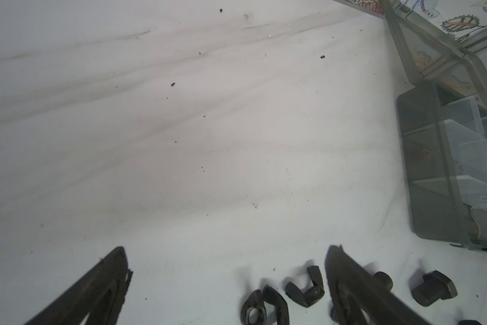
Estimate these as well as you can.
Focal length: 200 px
Operator: What is the depth value of the black screw?
Robot: approx. 21.6 cm
Operator: Guess the length of the black screw.
Robot: approx. 4.5 cm
